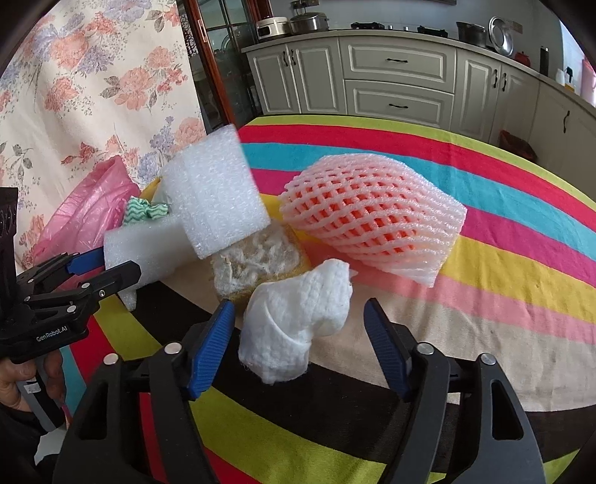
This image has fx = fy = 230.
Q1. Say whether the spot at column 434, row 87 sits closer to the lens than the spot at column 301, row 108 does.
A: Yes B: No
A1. A: Yes

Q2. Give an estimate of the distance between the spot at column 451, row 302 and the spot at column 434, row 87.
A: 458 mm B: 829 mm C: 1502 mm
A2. C: 1502 mm

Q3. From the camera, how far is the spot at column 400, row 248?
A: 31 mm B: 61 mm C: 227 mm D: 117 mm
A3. D: 117 mm

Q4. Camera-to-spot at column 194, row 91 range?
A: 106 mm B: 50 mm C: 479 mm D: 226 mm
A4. C: 479 mm

